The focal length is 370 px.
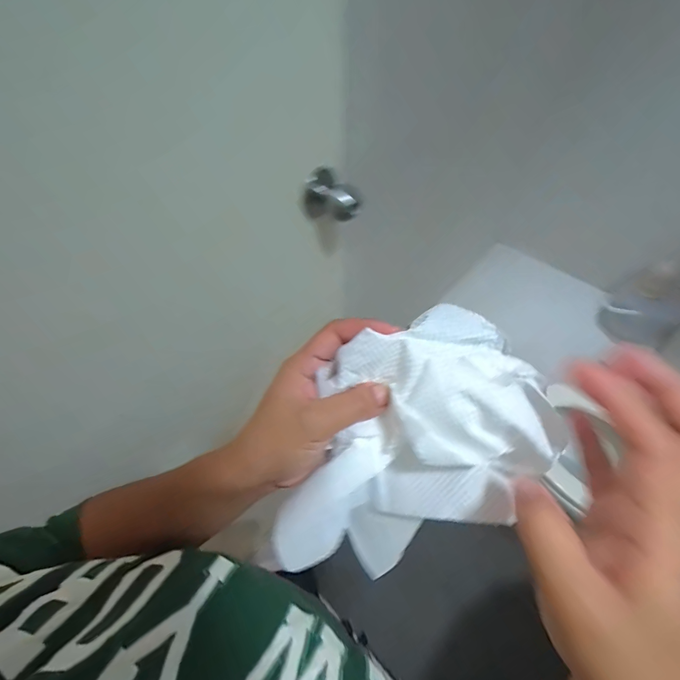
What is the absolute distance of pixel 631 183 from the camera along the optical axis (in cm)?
160.6

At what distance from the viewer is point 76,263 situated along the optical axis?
0.300 meters

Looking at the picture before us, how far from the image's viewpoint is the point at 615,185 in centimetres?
162.5

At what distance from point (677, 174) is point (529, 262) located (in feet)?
2.086

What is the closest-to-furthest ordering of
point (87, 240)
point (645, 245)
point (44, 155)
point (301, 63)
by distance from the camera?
point (44, 155)
point (87, 240)
point (301, 63)
point (645, 245)

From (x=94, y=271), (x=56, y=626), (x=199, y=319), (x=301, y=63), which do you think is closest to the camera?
(x=56, y=626)

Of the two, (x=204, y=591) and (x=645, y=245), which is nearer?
(x=204, y=591)

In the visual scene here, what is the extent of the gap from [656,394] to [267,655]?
0.232 m

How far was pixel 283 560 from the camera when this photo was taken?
0.787 feet

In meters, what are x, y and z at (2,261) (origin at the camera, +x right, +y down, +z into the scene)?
(-0.242, -0.056, 0.261)

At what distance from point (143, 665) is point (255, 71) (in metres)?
0.423

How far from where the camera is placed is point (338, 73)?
47.5cm

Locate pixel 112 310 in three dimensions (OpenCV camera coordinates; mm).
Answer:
(-239, -31, 384)

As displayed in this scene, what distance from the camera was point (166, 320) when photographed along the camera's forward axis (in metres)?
0.453

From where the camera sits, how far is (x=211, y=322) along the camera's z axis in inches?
19.53

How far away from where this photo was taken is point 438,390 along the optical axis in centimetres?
20.1

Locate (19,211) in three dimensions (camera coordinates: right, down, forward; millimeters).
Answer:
(-187, -75, 213)

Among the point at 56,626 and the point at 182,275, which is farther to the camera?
the point at 182,275

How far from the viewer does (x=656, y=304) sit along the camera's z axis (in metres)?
1.712

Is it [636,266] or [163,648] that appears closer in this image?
[163,648]

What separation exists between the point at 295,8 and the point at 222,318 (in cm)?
34.2

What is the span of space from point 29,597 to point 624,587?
11.37 inches

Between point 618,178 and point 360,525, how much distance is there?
6.578 ft
